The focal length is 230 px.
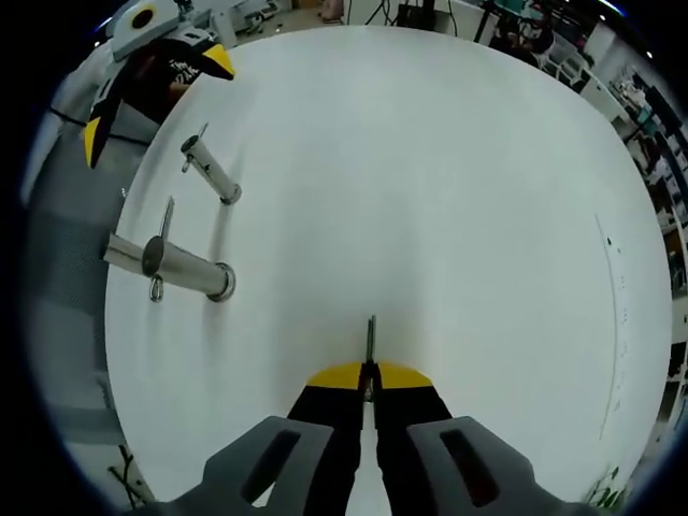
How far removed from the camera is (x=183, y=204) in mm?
150

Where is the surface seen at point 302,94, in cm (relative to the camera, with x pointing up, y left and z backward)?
(17.6, 5.8, -18.4)

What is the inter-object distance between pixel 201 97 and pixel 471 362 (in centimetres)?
42.6

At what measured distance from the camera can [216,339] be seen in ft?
0.403

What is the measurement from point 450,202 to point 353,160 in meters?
0.077

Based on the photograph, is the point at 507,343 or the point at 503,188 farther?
the point at 503,188

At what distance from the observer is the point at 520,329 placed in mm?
126

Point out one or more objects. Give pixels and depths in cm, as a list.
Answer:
- cotter pin [371, 337]: 12.5 cm

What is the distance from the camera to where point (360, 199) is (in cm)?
14.9

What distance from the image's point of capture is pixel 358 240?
0.141 m

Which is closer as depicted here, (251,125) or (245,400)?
(245,400)

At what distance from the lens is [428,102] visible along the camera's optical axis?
18.2cm

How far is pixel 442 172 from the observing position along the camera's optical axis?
0.513ft

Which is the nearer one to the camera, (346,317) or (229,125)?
(346,317)

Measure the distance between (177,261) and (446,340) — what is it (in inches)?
5.93

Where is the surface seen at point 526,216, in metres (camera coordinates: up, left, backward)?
(0.039, -0.138, -0.149)

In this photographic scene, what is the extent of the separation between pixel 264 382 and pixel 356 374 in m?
0.061

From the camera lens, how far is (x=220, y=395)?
0.113 metres
